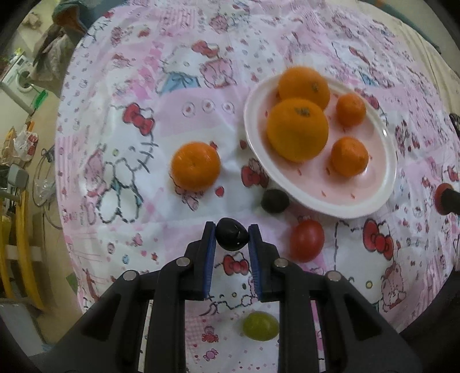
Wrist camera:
> Someone mistakenly called the smaller of these two the bigger one. Which did they call bigger, the orange at (x=195, y=165) or the dark fruit at (x=232, y=236)? Format: JSON
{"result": "the dark fruit"}
> If someone claimed the dark fruit at (x=232, y=236) is smaller than the orange at (x=195, y=165), would they be in error? Format: JSON
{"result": "no"}
> Two claims: the mandarin at (x=299, y=82) is to the left of the orange at (x=195, y=165), or the mandarin at (x=299, y=82) is to the right of the orange at (x=195, y=165), from the camera's view. Which direction appears in the true claim: right or left? Format: JSON
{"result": "right"}
> Suppose a pointer is wrongly resting on the mandarin at (x=299, y=82) instead of the orange at (x=195, y=165). To fix it, should it slide right or left in the picture? Format: JSON
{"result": "left"}
> If x-coordinates increased from the right edge toward the left edge, would the red tomato at (x=307, y=236) have a higher x-coordinate than the dark fruit at (x=232, y=236)? Format: JSON
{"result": "no"}
> If the dark fruit at (x=232, y=236) drifted to the left in the image and the red tomato at (x=307, y=236) didn't move, would the two get closer horizontally? Format: JSON
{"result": "no"}
